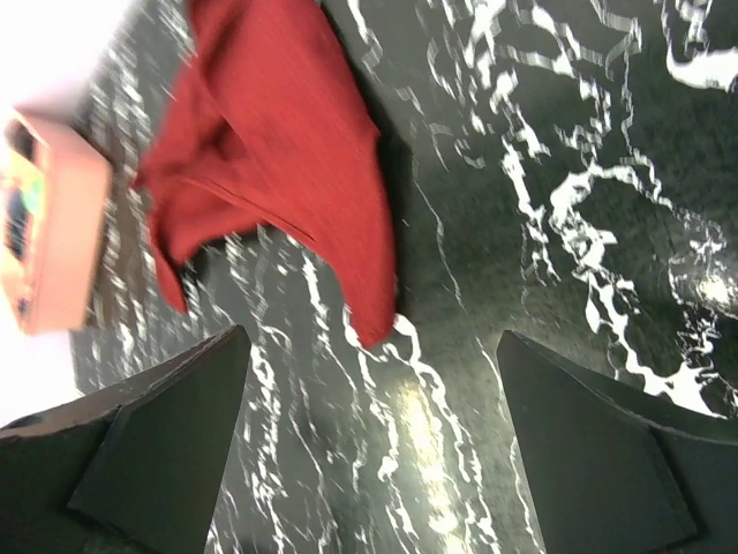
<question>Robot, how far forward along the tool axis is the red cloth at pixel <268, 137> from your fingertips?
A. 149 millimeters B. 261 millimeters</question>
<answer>B</answer>
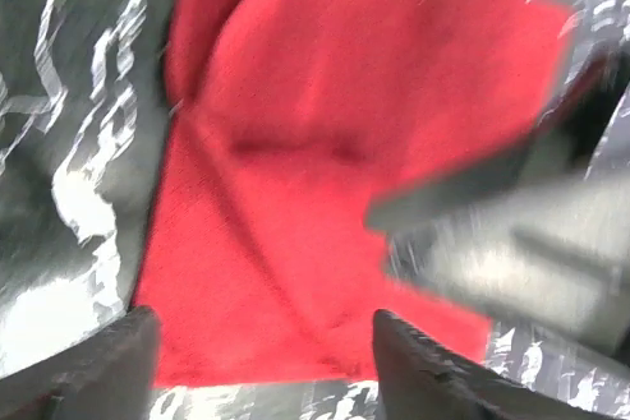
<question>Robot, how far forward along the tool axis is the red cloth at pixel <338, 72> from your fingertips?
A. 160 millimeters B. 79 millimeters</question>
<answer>A</answer>
